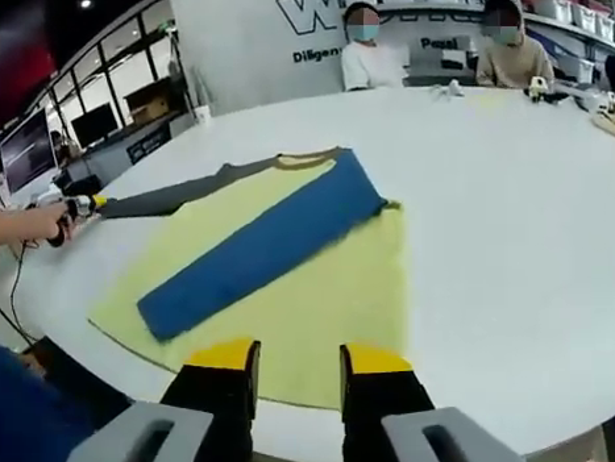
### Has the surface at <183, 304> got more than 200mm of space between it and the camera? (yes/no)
yes

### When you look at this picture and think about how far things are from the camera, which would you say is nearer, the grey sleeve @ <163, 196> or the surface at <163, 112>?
the grey sleeve @ <163, 196>

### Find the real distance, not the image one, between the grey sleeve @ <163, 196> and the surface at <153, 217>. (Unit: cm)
8.1cm

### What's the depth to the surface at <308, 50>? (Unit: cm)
241.0cm

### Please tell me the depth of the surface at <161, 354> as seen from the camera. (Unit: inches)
8.7in

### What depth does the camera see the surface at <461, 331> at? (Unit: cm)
19.0cm

